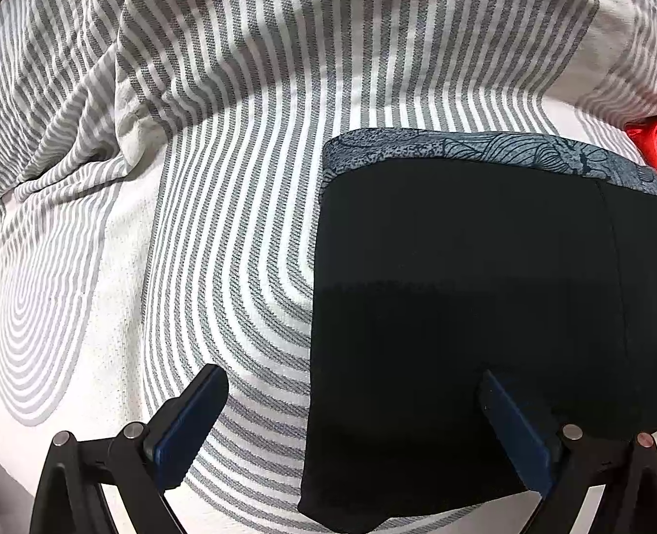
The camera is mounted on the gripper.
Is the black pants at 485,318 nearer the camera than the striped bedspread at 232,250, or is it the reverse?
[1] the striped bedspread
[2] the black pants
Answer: [2]
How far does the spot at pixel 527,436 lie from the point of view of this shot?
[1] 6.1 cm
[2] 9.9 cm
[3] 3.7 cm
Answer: [1]
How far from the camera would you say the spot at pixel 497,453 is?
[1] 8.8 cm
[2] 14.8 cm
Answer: [1]
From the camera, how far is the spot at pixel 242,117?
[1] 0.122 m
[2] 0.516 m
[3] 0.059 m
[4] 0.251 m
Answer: [4]
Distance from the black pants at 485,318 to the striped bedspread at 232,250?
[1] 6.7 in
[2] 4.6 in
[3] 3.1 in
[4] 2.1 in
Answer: [1]
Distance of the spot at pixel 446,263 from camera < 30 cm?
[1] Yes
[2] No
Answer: [1]
